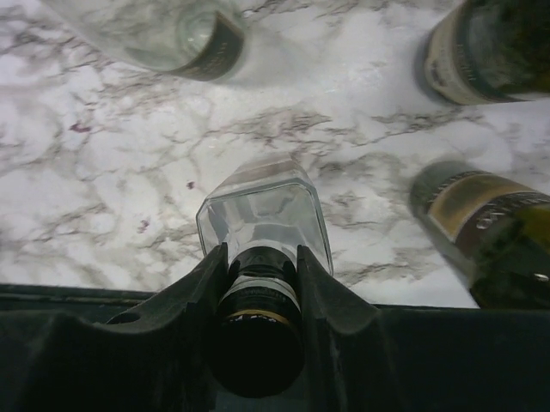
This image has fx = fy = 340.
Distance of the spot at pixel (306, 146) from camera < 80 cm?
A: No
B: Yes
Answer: B
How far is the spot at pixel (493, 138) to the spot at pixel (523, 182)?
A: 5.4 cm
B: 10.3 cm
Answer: A
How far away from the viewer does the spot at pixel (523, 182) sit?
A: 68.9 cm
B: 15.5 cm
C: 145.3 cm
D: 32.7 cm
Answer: D
